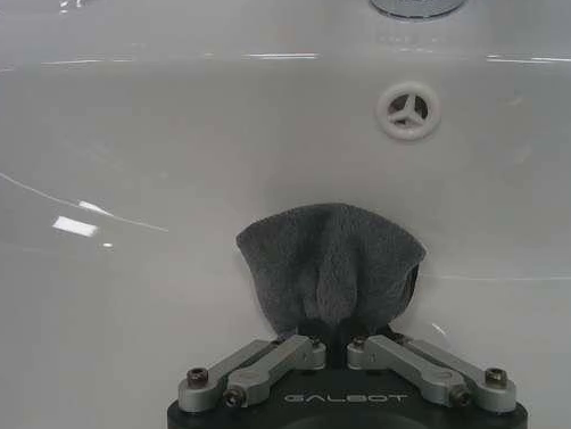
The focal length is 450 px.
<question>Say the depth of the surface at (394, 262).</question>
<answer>Maybe 7.6 inches.</answer>
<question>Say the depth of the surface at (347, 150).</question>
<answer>Maybe 8.7 inches.</answer>
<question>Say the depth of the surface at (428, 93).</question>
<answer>Maybe 7.8 inches.</answer>
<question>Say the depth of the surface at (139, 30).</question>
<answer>Maybe 9.6 inches.</answer>
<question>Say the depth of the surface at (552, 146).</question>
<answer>Maybe 7.7 inches.</answer>
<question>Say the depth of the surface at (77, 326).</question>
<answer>Maybe 9.9 inches.</answer>
